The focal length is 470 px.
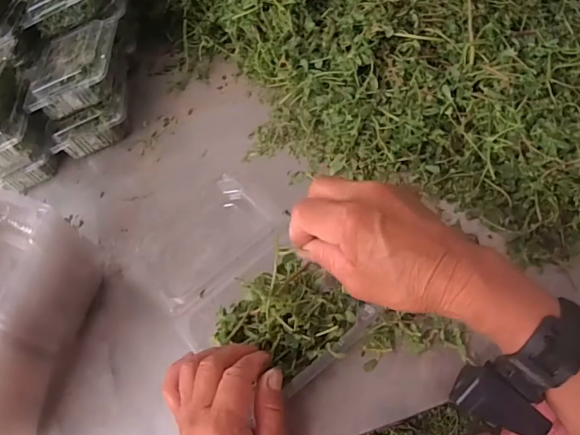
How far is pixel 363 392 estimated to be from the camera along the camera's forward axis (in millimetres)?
360

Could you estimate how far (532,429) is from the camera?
0.828 feet

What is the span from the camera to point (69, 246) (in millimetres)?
393

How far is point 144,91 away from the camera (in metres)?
0.625

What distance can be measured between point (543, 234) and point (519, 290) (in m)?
0.168

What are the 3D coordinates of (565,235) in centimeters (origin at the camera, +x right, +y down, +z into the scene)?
(25.3, 0.9, 37.8)

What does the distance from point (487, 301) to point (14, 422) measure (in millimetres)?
407

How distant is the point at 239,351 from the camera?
1.080 feet

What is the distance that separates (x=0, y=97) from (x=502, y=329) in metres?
0.576

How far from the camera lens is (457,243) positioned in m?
0.266

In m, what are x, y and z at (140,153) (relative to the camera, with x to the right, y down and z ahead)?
(-0.186, -0.084, 0.561)

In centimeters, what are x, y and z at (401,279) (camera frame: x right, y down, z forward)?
(6.4, 3.5, 26.4)

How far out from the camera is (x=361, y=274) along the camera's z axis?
11.03 inches

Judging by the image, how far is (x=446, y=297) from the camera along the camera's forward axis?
257 mm

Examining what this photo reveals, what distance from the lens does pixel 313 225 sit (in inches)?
11.29
